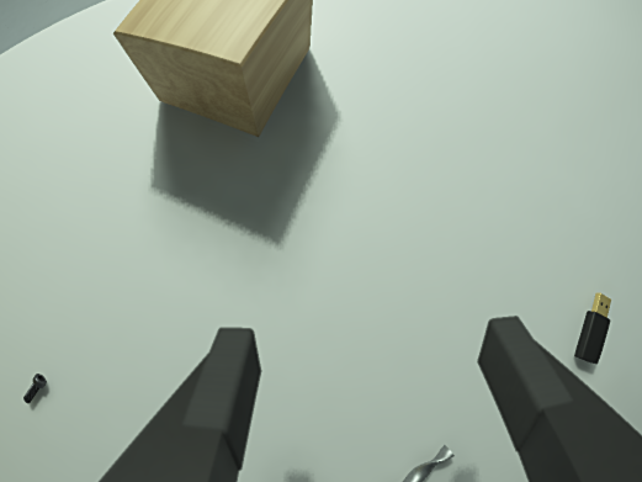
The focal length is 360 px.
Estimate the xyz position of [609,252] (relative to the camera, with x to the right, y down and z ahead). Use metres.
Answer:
(0.179, 0.006, 0.170)

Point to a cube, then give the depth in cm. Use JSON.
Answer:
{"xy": [223, 33], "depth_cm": 10.7}

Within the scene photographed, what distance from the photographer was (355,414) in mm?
150

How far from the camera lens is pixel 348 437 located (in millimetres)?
149

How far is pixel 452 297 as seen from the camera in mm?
160

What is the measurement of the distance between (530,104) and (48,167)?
0.284 meters

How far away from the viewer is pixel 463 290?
6.35 inches

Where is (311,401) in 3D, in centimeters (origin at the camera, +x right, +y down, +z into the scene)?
(-0.5, 7.3, 15.0)

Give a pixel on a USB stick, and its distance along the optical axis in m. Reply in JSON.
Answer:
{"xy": [594, 330], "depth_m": 0.154}

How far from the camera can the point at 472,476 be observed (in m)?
0.148

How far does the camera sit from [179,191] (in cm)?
15.9

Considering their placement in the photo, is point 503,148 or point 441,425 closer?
point 441,425

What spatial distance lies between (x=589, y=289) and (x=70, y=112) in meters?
0.319

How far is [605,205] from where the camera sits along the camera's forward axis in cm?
17.4

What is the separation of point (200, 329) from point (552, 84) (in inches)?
9.96

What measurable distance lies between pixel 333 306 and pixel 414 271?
0.041m

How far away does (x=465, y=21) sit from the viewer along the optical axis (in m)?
0.184

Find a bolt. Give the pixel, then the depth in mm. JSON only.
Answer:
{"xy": [35, 387], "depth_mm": 135}
